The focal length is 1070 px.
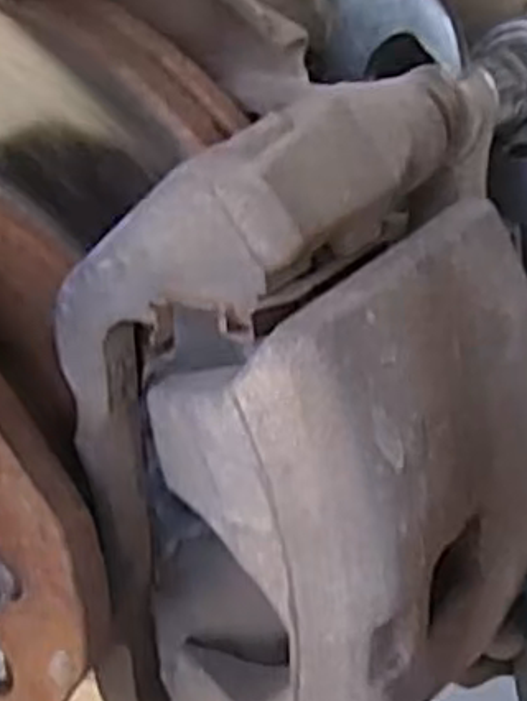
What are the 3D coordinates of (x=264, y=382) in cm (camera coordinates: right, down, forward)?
(0.0, 0.6, 19.7)

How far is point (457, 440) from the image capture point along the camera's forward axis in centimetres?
23.2

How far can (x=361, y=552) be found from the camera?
0.207 m

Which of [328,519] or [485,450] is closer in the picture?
[328,519]

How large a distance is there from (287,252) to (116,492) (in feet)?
0.256

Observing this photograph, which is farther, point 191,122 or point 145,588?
point 145,588

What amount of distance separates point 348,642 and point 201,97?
118 mm

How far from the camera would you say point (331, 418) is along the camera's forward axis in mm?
200

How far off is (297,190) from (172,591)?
0.362ft

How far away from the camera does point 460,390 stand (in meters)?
0.233

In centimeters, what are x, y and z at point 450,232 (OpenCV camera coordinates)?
(4.2, -2.6, 24.2)

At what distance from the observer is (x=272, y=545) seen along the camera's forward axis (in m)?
0.207

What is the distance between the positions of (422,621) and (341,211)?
0.294 feet

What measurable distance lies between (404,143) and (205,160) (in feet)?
0.164

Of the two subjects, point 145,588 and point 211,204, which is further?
point 145,588

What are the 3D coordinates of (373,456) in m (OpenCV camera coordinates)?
(0.021, 0.021, 0.205)

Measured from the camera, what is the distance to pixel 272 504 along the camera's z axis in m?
0.204

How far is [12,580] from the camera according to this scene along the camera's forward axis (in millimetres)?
235

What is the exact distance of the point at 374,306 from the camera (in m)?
0.210

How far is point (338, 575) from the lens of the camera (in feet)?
0.682

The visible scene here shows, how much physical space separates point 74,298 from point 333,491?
74mm
